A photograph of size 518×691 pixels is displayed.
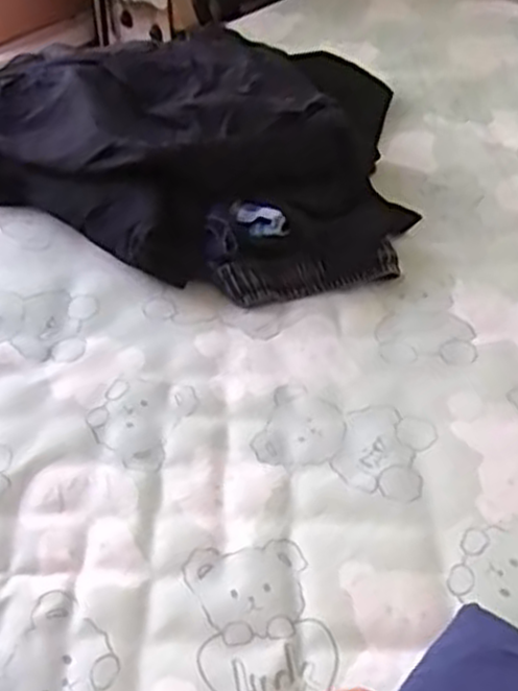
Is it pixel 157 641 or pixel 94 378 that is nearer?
pixel 157 641

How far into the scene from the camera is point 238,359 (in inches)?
30.09

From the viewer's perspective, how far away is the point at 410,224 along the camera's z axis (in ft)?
2.997

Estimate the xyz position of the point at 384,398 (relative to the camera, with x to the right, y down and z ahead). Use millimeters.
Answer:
(109, 46, 726)

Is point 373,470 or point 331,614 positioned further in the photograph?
point 373,470

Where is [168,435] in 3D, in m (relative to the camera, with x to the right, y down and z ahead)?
(-0.076, 0.077, 0.696)

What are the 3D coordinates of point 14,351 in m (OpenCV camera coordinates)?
(-0.227, 0.006, 0.763)

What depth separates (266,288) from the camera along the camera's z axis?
0.820 meters

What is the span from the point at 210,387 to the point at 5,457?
0.609ft

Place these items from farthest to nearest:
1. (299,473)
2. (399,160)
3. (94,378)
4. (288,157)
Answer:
(399,160) > (288,157) > (94,378) > (299,473)

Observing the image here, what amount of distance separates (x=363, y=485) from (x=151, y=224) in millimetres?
339

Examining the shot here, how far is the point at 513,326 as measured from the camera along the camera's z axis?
31.24 inches

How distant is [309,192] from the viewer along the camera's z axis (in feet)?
2.872

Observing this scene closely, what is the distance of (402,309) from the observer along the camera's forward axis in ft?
2.674

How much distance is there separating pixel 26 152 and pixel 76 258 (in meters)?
0.143

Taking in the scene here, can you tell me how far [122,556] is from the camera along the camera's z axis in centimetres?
60.0

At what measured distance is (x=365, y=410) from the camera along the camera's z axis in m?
0.717

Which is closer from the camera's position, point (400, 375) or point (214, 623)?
point (214, 623)

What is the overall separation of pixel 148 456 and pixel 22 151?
0.406 m

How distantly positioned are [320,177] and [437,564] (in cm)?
44.4

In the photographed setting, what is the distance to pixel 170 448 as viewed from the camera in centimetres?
68.4

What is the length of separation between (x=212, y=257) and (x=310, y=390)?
18.4 cm

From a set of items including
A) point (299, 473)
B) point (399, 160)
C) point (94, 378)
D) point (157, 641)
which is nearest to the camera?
point (157, 641)
